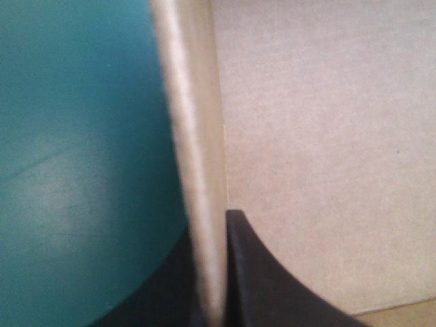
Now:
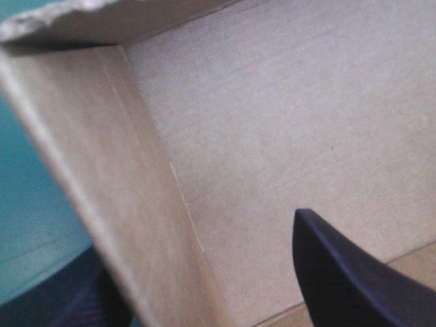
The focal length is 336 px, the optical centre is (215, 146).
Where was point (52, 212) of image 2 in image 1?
[62, 96]
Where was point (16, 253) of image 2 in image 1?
[18, 139]
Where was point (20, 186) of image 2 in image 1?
[25, 60]
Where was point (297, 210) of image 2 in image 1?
on the gripper
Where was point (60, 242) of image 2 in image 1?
[69, 132]
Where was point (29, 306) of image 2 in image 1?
on the gripper
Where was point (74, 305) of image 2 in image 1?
on the gripper
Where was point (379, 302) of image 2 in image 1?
on the gripper
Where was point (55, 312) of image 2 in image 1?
on the gripper
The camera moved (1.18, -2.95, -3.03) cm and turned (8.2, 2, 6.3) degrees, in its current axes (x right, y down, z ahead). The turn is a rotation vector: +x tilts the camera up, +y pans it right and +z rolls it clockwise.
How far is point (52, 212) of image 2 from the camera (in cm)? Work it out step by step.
In image 1: (62, 96)
Lens distortion: small
Without the rotation = (62, 96) rotated by (-8.2, -2, -6.3) degrees = (47, 162)
Parallax in y = 162 − 212 = -50 px
Pixels from centre = 162 − 146 = 16 px
Depth = (focal length × move down − pixels from centre × move ahead) / parallax = (336 × (-2.95) − 16 × (-3.03)) / (-50) = (-991.2 − (-48.48)) / (-50) = -942.72 / (-50) = 18.9 cm
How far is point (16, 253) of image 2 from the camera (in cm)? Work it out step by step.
In image 1: (18, 139)
Lens distortion: small
Without the rotation = (18, 139) rotated by (-8.2, -2, -6.3) degrees = (3, 211)
Parallax in y = 211 − 253 = -42 px
Pixels from centre = 211 − 146 = 65 px
Depth = (focal length × move down − pixels from centre × move ahead) / parallax = (336 × (-2.95) − 65 × (-3.03)) / (-42) = (-991.2 − (-196.95)) / (-42) = -794.25 / (-42) = 18.9 cm
